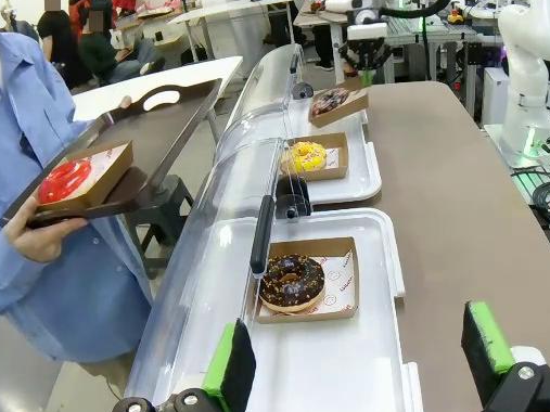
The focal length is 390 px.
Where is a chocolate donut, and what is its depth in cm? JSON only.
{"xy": [293, 279], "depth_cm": 51.9}
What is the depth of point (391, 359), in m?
0.43
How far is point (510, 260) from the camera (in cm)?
53.0
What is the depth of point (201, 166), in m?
2.45
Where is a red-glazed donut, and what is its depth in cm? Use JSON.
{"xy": [66, 178], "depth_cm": 41.4}
